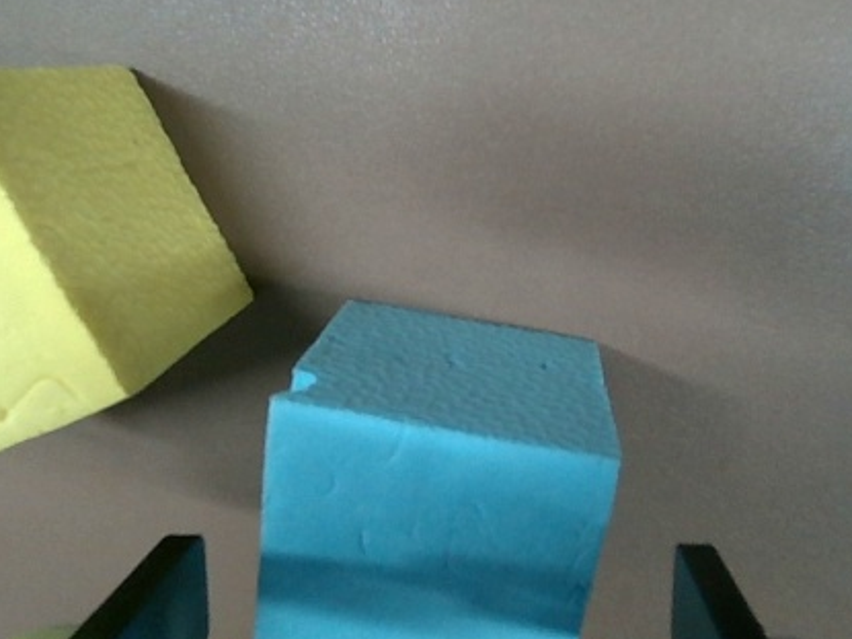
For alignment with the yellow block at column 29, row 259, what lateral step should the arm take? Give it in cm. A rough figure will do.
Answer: Left 6 cm.
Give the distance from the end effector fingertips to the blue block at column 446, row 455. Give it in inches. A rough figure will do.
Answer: About 2 in.
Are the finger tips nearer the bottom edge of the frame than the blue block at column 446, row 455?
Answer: Yes.
